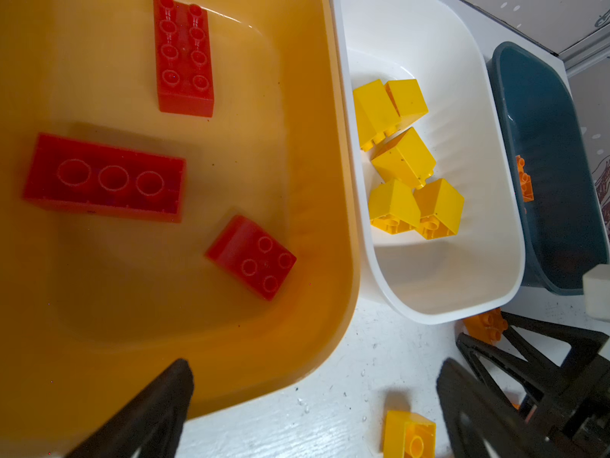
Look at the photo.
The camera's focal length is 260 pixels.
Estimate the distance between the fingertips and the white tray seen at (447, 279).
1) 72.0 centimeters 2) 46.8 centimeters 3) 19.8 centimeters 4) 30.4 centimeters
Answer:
3
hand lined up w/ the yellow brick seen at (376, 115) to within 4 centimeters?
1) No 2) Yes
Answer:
1
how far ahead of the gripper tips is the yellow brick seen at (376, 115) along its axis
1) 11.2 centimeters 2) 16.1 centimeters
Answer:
2
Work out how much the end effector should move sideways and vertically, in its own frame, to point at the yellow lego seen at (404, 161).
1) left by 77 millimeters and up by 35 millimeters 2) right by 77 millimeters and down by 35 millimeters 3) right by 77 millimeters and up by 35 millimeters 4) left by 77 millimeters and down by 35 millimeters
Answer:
3
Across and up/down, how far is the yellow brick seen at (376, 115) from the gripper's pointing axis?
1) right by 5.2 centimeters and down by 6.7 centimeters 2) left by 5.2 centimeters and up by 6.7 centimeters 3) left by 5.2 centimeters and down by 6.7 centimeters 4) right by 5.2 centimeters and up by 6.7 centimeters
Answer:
4
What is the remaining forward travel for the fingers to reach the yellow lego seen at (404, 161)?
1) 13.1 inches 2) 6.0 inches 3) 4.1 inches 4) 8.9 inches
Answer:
2
